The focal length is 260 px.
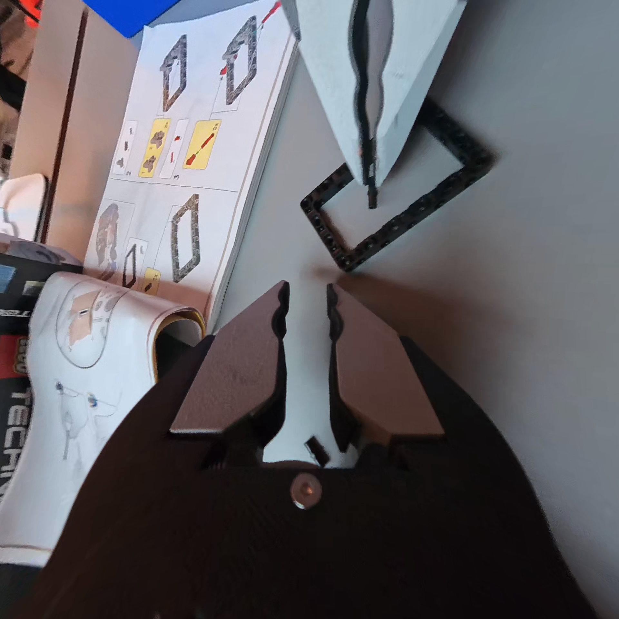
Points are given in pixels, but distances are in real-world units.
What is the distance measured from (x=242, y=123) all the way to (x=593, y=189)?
8.36 inches

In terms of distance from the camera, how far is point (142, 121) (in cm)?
25.6

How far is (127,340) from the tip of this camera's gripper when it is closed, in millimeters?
123

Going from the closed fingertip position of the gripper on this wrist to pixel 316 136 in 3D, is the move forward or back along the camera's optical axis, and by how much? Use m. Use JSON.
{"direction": "forward", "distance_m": 0.022}

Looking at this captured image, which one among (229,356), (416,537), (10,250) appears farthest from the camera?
(10,250)

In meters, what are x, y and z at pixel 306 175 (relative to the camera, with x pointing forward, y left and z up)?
(0.175, 0.002, 0.090)

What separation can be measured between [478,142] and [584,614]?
16.6 centimetres

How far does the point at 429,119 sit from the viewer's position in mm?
138

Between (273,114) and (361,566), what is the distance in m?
0.234

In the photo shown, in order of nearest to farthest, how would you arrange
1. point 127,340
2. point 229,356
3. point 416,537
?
point 416,537, point 229,356, point 127,340

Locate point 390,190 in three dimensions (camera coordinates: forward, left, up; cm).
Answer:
(14.9, -4.6, 6.8)

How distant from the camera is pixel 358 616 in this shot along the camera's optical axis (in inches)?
1.45

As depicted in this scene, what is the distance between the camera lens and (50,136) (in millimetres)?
359

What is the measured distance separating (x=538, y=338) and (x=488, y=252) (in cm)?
4.4

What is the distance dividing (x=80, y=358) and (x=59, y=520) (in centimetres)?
15.5

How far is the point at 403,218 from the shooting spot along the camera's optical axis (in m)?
0.137

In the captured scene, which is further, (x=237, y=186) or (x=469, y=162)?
(x=237, y=186)

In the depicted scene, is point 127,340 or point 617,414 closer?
point 617,414

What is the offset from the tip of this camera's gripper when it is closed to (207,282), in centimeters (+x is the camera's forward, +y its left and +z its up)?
(4.2, 7.6, 0.5)

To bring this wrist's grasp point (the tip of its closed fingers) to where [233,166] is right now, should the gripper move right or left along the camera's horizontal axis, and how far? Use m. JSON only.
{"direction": "left", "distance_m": 0.057}

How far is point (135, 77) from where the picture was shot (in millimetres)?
264

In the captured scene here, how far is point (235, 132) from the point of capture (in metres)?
0.199

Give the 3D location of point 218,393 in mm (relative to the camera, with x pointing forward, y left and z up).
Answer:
(73, 26, -24)

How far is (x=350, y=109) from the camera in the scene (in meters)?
0.114

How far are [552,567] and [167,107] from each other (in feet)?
1.148

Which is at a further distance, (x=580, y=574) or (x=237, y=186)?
(x=237, y=186)

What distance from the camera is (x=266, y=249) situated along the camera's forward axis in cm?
18.3
